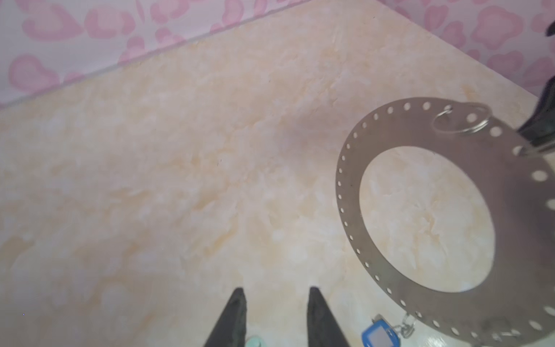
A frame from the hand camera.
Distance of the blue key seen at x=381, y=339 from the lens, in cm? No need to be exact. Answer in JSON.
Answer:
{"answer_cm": 26}
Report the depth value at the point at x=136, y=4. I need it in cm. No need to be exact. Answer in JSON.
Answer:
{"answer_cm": 41}
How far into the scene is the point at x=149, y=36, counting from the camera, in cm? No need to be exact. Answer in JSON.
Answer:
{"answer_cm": 45}
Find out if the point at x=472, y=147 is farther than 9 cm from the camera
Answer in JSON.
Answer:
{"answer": true}
